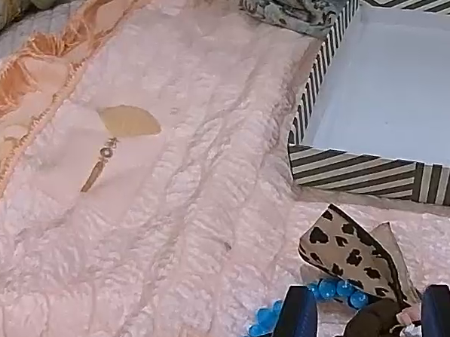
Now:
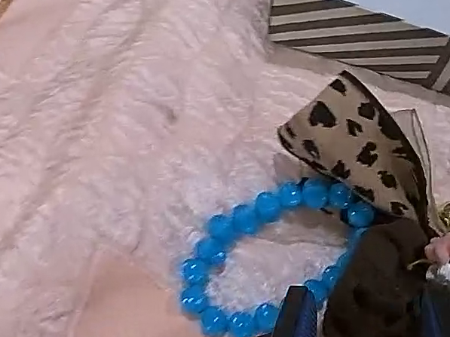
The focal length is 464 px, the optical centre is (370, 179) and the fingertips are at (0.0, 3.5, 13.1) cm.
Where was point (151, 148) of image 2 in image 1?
[215, 268]
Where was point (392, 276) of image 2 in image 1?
out of view
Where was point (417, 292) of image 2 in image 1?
out of view
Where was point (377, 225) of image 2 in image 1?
[368, 305]
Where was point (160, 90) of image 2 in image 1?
[218, 230]
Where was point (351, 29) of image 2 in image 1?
[349, 169]
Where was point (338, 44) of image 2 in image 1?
[344, 180]
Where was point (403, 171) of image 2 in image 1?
[382, 266]
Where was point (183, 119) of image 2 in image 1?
[236, 248]
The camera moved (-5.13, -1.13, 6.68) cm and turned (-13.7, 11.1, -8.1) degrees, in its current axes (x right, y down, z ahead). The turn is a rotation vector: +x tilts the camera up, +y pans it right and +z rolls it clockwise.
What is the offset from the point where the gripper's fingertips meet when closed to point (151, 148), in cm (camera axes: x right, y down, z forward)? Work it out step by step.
Match in image 1: (215, 268)
Lens distortion: too large to triangulate
Estimated depth ≈ 15.0 cm
Right of the camera ≈ -7.7 cm
Down from the camera ≈ -1.1 cm
Offset = (right, down, depth) − fingertips = (-7.7, -1.1, 15.0) − (0.0, 3.5, 13.1) = (-7.7, -4.6, 1.9) cm
If I closed now, would that point be between the fingertips? no
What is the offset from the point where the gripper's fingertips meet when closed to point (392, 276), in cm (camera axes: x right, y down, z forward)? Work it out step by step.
Match in image 1: out of view, so can't triangulate
Estimated depth ≈ 14.1 cm
Right of the camera = (x − centre x) × depth ÷ focal length = (392 − 370) × 14.1 ÷ 464 = 0.7 cm
Down from the camera = (y − centre y) × depth ÷ focal length = (276 − 179) × 14.1 ÷ 464 = 2.9 cm
Offset = (right, down, depth) − fingertips = (0.7, 2.9, 14.1) − (0.0, 3.5, 13.1) = (0.7, -0.6, 1.0) cm
If I closed now, would that point be between the fingertips? maybe
